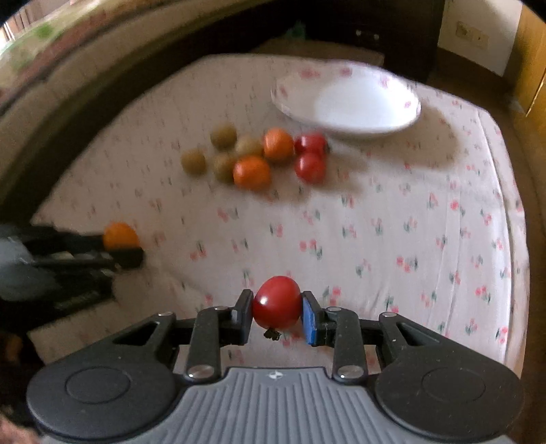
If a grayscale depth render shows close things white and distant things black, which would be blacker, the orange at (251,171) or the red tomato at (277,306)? the orange
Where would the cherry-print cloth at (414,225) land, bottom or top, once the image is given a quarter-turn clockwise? bottom
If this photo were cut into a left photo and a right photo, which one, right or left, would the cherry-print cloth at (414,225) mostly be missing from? left
